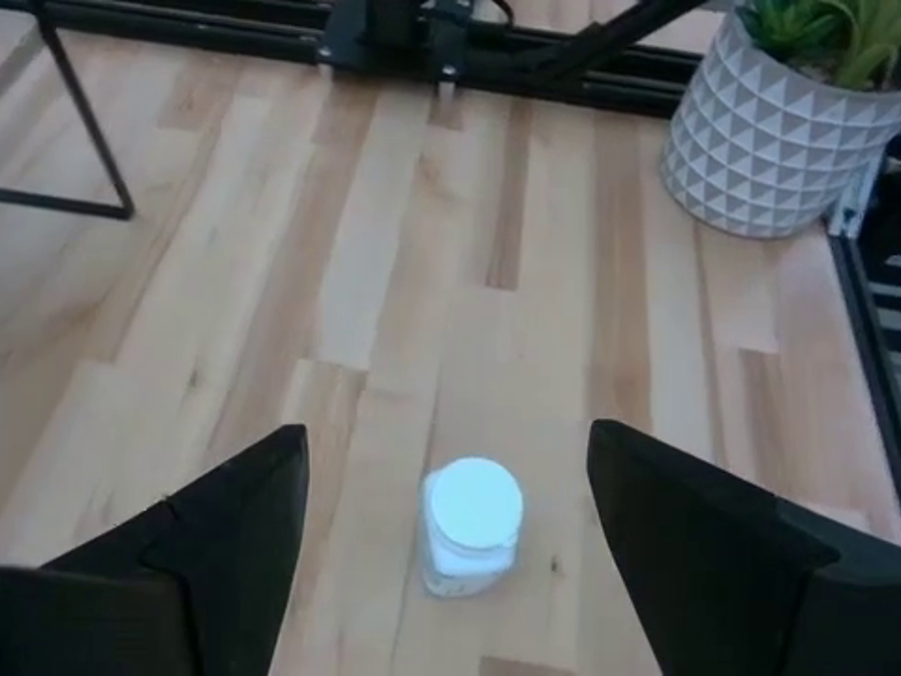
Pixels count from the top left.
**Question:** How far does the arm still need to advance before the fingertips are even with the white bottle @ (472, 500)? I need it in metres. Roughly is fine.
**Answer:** Approx. 0.12m.

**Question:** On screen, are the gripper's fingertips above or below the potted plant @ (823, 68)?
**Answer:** Below.

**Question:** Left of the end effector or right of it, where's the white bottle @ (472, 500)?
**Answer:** Right.

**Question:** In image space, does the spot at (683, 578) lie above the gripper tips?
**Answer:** No.

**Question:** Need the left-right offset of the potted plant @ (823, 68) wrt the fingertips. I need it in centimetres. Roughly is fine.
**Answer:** Right: 25cm.

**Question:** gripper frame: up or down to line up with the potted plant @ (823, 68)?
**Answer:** Up.

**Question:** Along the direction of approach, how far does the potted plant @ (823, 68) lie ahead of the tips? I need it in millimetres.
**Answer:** Approx. 309mm.

